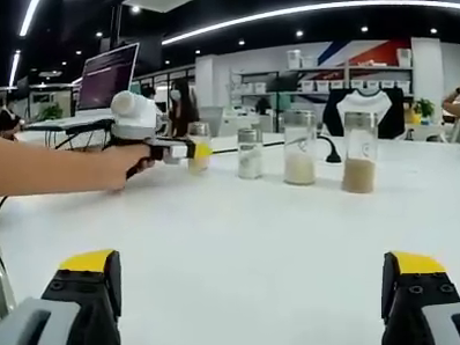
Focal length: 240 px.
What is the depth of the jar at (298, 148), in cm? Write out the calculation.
Actual size ≈ 4.9 cm
Opposite edges: (284, 148), (314, 148)
Size in pixels = 314 − 284 = 30 px
Depth = focal length × actual size ÷ size in pixels = 240 × 4.9 ÷ 30 = 39.2 cm
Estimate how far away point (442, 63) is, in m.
3.596
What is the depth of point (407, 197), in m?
0.304
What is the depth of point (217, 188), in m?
0.386
